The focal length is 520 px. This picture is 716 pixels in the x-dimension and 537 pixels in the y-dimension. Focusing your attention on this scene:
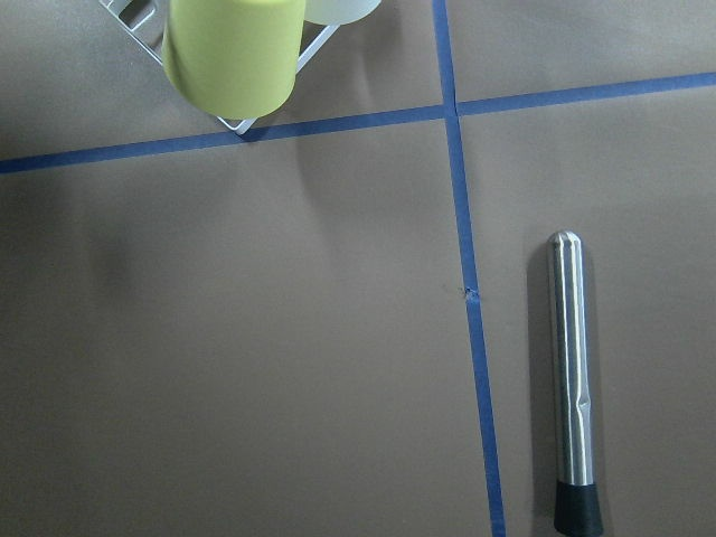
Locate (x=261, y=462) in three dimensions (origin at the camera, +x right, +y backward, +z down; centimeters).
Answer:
(-7.1, -38.1, 14.0)

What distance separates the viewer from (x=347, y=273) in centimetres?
37.8

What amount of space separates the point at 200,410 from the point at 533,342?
24.6 centimetres

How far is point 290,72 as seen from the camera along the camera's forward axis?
0.283 metres

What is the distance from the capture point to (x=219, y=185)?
0.381m

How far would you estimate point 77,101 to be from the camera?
0.384 metres

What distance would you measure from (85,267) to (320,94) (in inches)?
8.47

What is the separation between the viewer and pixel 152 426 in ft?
1.257

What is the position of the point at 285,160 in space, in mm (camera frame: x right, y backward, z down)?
(-53, -379, -81)

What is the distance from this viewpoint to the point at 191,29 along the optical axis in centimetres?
24.4

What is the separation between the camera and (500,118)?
37.4 centimetres

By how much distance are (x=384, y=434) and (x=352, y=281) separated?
11.4 centimetres

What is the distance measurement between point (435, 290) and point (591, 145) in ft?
0.498

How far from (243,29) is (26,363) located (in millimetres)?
303

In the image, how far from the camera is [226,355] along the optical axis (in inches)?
15.01

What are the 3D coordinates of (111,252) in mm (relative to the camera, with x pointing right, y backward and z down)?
(-182, -384, -14)

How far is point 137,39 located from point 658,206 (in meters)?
0.393

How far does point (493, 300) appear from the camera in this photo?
1.230ft
